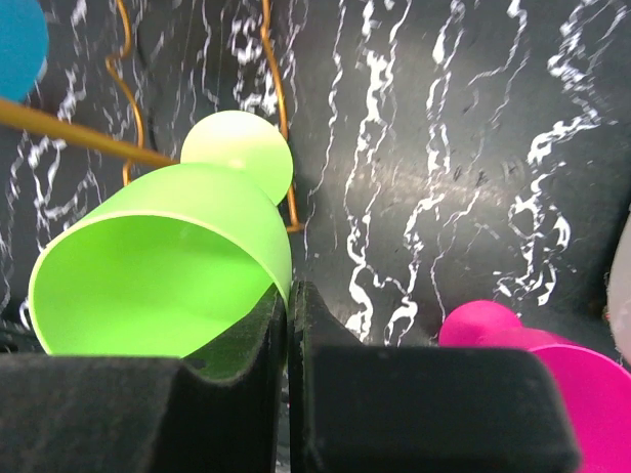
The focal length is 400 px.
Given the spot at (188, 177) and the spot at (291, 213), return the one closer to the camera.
The spot at (188, 177).
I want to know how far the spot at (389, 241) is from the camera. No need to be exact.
37 centimeters.
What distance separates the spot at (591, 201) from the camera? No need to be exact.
34 centimeters.
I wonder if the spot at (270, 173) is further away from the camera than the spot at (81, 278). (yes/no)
Yes.
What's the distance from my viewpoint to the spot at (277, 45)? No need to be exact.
39 centimeters.
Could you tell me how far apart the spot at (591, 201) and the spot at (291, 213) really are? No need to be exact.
26 centimeters.
